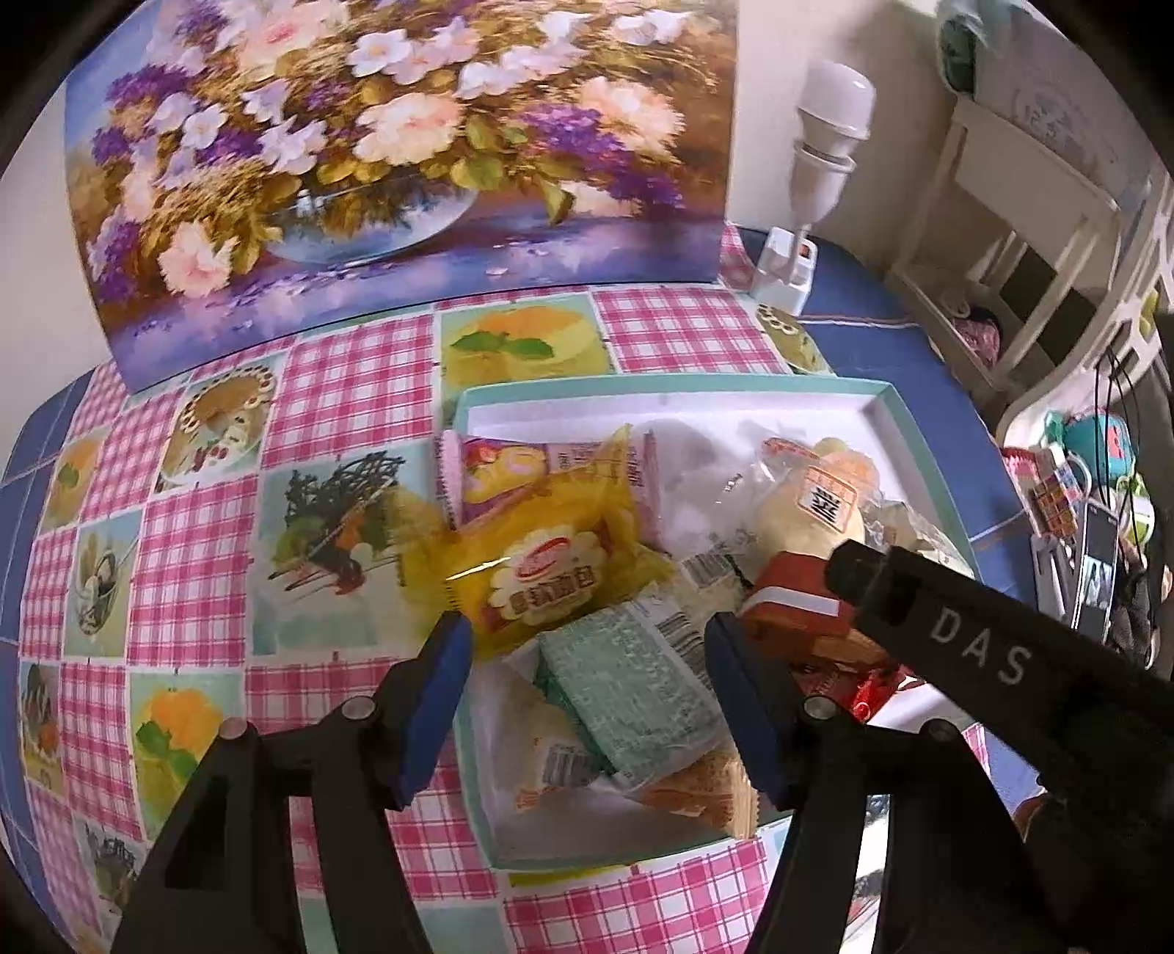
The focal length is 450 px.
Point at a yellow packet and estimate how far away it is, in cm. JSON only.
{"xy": [560, 555], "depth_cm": 14.4}
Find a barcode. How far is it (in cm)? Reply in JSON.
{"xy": [679, 630], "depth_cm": 14.4}
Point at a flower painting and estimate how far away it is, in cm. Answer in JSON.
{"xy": [601, 180], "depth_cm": 26.6}
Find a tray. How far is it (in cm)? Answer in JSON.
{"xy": [572, 829], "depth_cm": 15.7}
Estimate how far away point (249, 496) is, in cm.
22.6
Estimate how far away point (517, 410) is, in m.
0.246
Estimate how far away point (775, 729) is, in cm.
7.0
